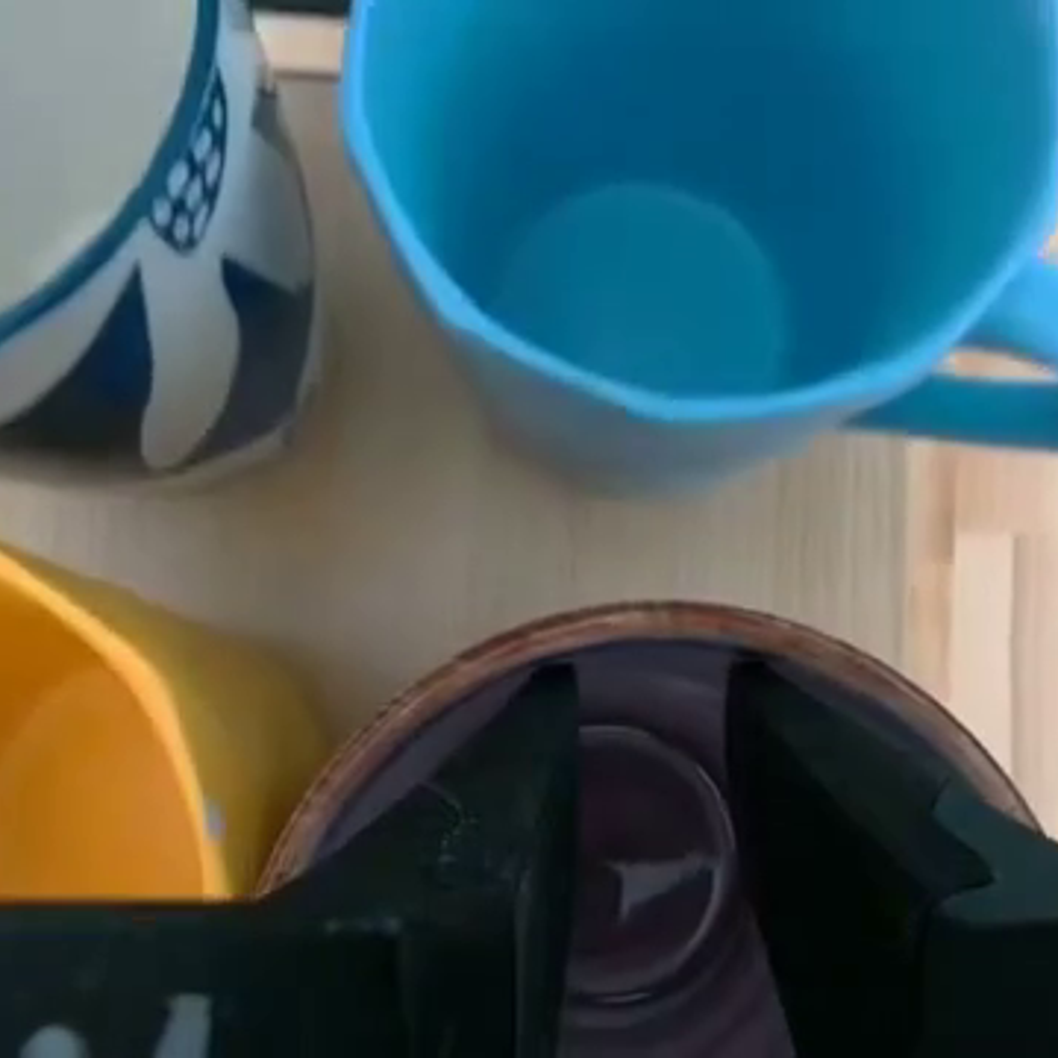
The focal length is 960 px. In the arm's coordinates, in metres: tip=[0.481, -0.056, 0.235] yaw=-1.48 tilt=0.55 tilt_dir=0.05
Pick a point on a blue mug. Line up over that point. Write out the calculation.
Blue mug: at (718, 195)
Spot straight below the gripper: (585, 716)
Offset right in the image ≈ 0.024 m
Offset up in the image ≈ 0.112 m
Image right, in the arm's axes = (cos(yaw), sin(yaw)) = (cos(-1.48), sin(-1.48)) = (0.091, -0.996)
Image up, in the arm's axes = (-sin(yaw), cos(yaw)) = (0.996, 0.091)
Move = offset right · image right + offset up · image up = 0.024 · (0.091, -0.996) + 0.112 · (0.996, 0.091) = (0.114, -0.014) m
Goal = tip + move = (0.481, -0.056) + (0.114, -0.014) = (0.595, -0.070) m
Length of the move = √(0.114² + (-0.014)²) = 0.115 m
Lined up before moving (within 0.02 m)? 0.115 ≥ 0.02, so no
